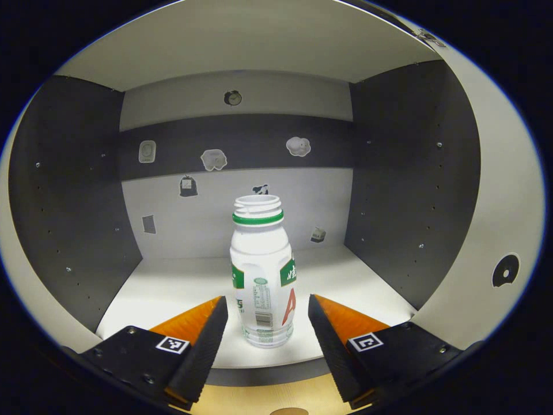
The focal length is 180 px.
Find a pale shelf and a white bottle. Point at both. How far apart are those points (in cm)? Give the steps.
Pale shelf: pixel (171, 288), depth ≈ 26.9 cm
White bottle: pixel (262, 271), depth ≈ 12.6 cm
Difference across the image ≈ 20.3 cm
Depth difference = 26.9 − 12.6 = 14.3 cm
Straight-line distance = √(difference across the image² + depth difference²) = √(20.3² + 14.3²) = 24.8 cm
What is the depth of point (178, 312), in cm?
21.4
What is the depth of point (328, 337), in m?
0.083
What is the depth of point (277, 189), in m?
0.357
